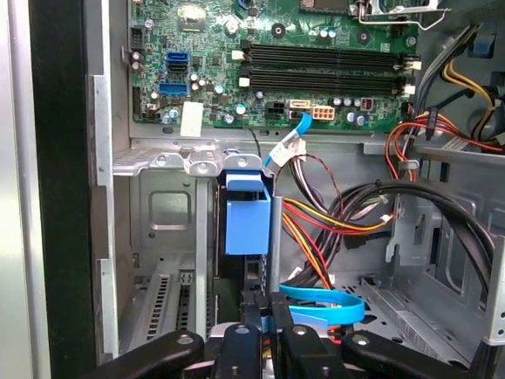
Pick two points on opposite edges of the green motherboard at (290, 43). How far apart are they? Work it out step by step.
Actual size: about 24.4 cm
Edge pixels: (130, 40), (415, 46)
Apparent size = sqrt((415 - 130)^2 + (46 - 40)^2) = 285 px
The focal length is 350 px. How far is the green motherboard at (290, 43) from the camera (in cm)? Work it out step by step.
Depth = focal length * actual size / apparent size = 350 * 24.4 / 285 = 30.0 cm
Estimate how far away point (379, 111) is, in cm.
31.0
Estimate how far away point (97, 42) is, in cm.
13.4
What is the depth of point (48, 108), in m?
0.131
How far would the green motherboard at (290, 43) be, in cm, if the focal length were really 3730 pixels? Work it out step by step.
Depth = focal length * actual size / apparent size = 3730 * 24.4 / 285 = 319.3 cm
